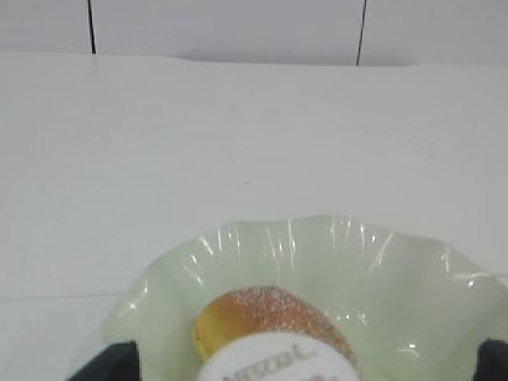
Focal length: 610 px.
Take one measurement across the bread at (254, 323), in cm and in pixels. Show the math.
Physical span ≈ 7.5 cm
Edges: (195, 322), (334, 326)
Span in the image = √((334 − 195)² + (326 − 322)²) = 139 px
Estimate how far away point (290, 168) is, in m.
0.59
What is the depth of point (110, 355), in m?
0.11
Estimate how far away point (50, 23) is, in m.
0.86
